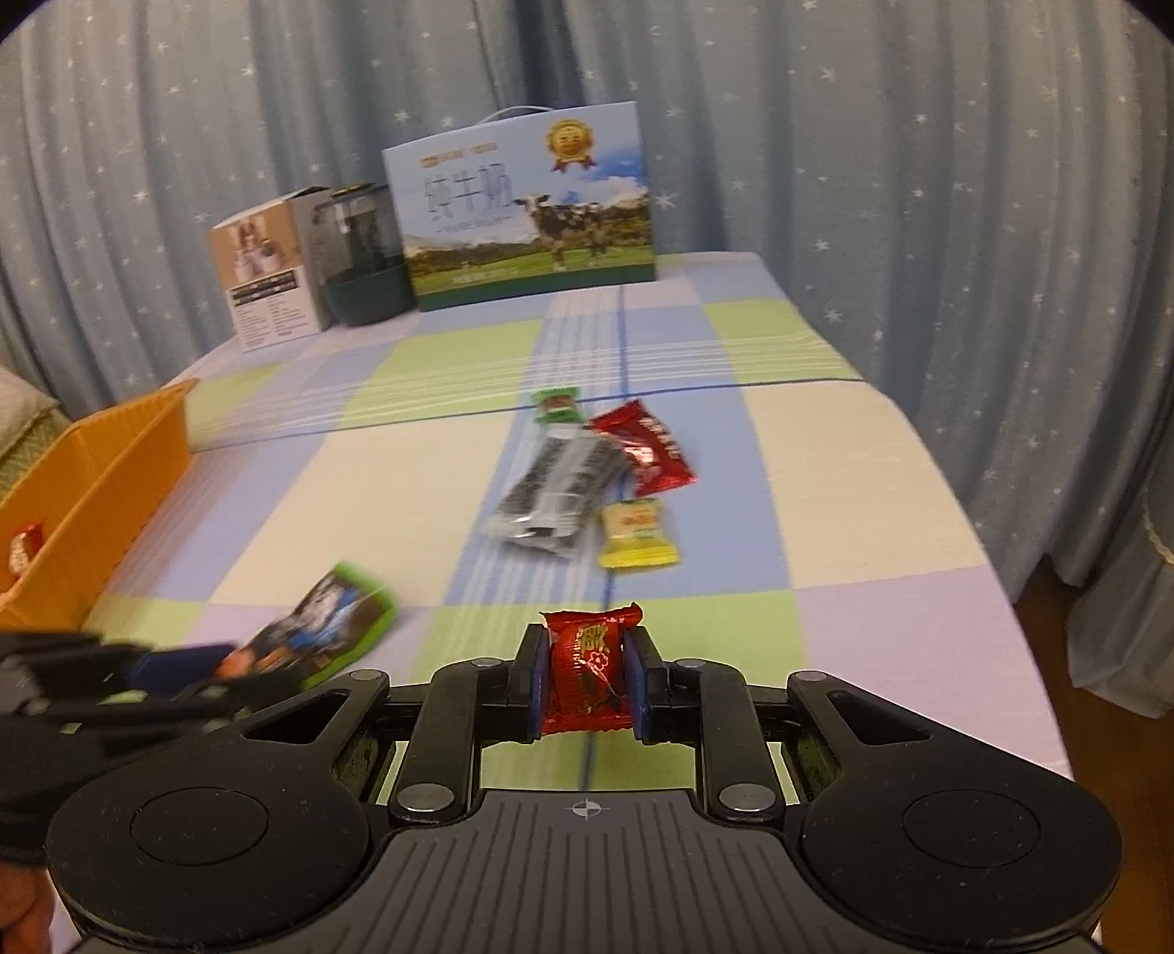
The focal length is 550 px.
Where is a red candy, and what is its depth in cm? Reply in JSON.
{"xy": [589, 672], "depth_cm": 12.9}
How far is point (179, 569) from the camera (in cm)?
27.4
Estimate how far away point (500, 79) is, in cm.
53.2
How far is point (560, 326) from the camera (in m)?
0.467
